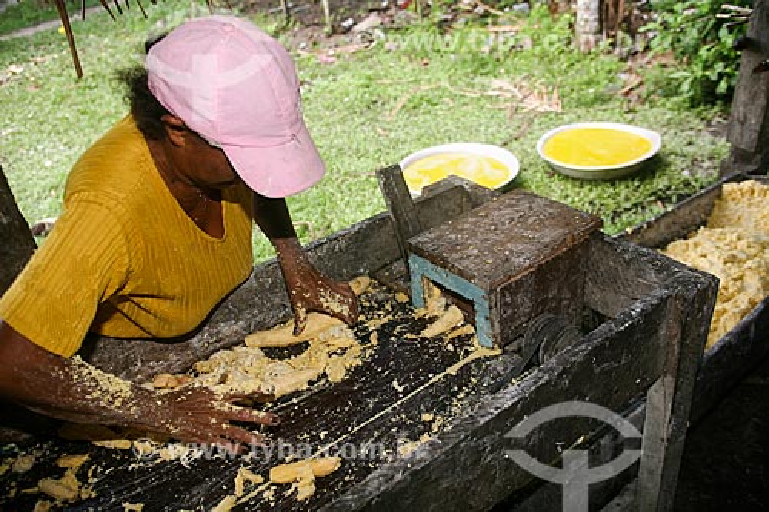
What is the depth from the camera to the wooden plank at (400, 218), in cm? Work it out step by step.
Edges: (378, 169), (406, 263)
True span across the view ~ 40.8 cm
Span in the image = sqrt((406 - 378)**2 + (263 - 169)**2) = 98 px
Focal length ~ 640 px
Distance = focal length * true span / span in the image = 640 * 40.8 / 98 = 266.4 cm
